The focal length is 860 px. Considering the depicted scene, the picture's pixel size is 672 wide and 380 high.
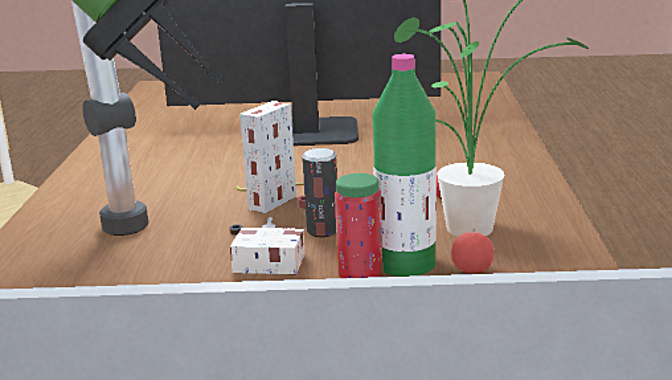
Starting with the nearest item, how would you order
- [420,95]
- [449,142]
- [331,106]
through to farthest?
1. [420,95]
2. [449,142]
3. [331,106]

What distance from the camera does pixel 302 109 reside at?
1823 mm

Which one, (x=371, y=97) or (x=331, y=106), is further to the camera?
(x=331, y=106)

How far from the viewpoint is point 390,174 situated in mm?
1183

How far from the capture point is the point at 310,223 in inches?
53.89

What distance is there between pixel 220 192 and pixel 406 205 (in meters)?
0.49

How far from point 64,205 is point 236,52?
0.49m

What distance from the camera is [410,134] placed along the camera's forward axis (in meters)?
1.16

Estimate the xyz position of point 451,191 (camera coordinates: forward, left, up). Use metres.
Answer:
(1.315, -0.178, -0.002)

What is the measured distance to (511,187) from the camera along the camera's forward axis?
1.53 metres

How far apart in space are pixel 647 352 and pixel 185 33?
121.0 centimetres

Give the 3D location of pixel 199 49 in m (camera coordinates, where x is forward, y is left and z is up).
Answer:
(1.802, 0.282, 0.290)

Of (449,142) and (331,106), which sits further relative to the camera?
(331,106)

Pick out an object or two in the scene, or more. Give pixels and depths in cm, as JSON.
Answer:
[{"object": "can", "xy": [320, 191], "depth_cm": 134.0}, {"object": "jar", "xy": [359, 227], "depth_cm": 118.1}, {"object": "box", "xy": [267, 250], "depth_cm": 125.0}]

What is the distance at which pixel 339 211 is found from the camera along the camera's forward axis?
3.895 ft

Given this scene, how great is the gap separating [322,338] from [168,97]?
3.514 feet

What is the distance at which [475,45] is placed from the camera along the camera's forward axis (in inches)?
49.17

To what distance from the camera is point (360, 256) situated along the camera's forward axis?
3.928ft
